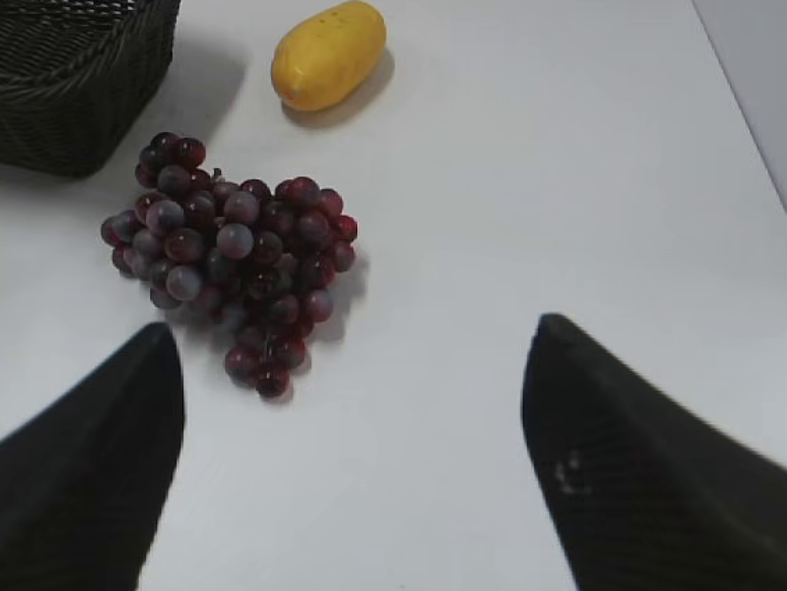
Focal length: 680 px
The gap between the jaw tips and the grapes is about 23.0cm.
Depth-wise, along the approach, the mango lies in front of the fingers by 38.4cm.
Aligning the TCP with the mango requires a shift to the left.
